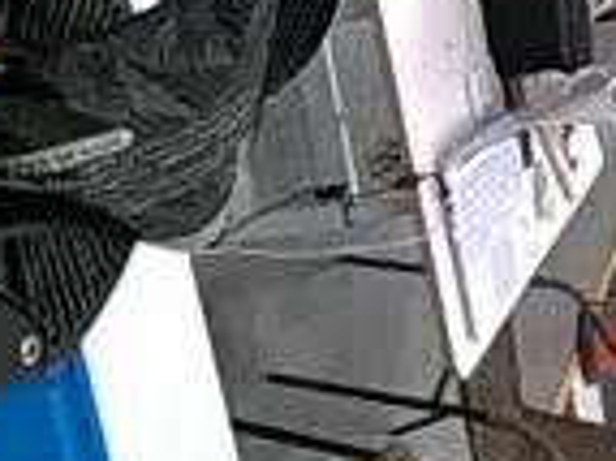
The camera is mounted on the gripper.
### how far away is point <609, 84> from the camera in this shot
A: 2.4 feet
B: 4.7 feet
B

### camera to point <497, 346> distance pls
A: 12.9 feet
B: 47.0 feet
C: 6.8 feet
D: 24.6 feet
C

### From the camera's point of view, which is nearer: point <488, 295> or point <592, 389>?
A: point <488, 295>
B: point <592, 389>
A

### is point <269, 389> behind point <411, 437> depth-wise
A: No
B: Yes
A

